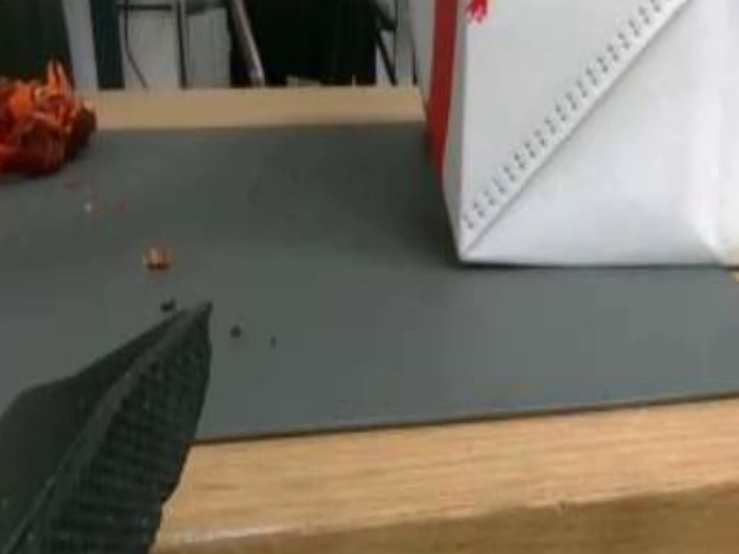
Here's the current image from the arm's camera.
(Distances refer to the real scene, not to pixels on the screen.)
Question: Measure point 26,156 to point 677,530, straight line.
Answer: 0.387m

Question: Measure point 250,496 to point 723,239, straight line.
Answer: 0.181m

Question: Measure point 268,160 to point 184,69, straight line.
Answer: 1.538m

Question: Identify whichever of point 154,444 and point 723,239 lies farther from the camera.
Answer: point 723,239

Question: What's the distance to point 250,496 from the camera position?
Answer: 0.140m

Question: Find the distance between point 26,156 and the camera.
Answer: 0.414m

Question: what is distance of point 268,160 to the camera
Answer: 0.430m

